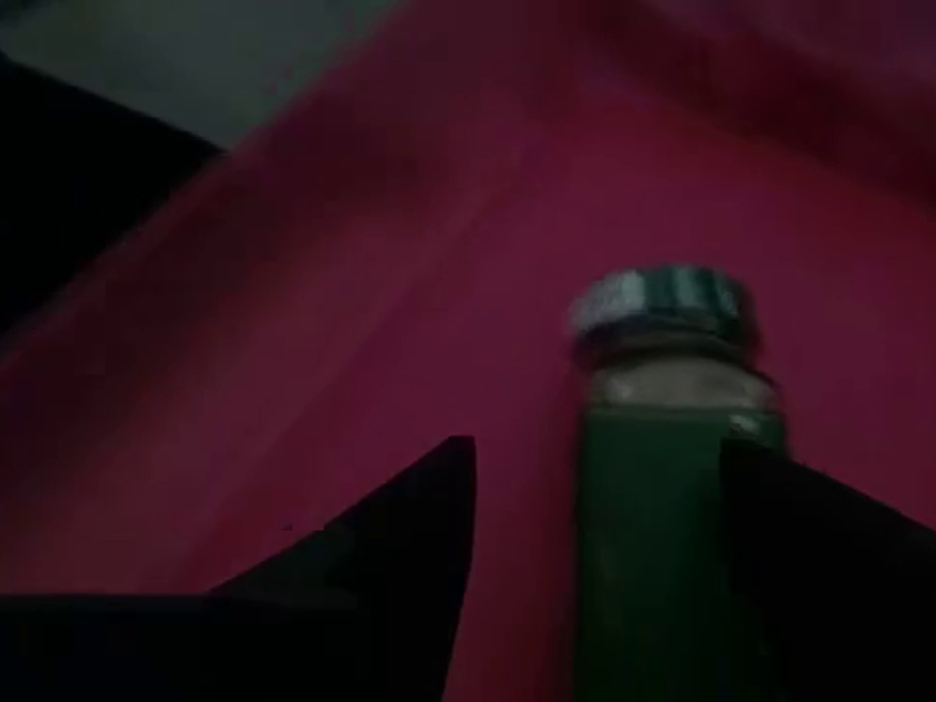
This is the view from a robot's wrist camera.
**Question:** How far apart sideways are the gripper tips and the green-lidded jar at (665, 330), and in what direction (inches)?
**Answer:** Estimate: 0.6 inches right.

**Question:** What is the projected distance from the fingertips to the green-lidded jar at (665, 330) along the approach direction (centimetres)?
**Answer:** About 2.8 centimetres.

